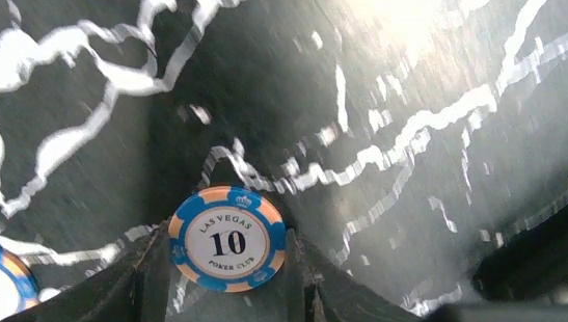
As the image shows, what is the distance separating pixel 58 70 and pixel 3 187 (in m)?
0.046

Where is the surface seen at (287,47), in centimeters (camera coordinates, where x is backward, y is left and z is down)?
(-12.8, -0.1, -3.2)

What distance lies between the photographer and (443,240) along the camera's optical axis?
0.154 metres

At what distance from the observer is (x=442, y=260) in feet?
0.514

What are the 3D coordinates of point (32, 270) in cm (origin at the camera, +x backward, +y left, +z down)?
(-15.3, 9.1, 3.9)

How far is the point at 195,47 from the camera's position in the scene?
0.416 feet

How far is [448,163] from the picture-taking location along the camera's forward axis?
14.3 centimetres

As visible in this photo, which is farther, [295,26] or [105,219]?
[105,219]

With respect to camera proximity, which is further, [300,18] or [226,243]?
[226,243]

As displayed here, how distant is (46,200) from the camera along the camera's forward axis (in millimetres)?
143

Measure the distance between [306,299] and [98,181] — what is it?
8.5 cm

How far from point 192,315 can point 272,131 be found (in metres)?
0.077

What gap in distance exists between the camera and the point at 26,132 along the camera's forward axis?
0.439 ft

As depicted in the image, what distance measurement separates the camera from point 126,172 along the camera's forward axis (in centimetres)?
14.0

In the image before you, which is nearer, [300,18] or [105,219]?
[300,18]

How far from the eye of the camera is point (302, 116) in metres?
0.136

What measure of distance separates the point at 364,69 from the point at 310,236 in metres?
0.057

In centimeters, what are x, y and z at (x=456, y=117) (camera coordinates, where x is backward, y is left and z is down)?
(-13.8, -5.1, -1.3)

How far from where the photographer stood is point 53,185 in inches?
5.54

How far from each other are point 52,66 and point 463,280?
151mm
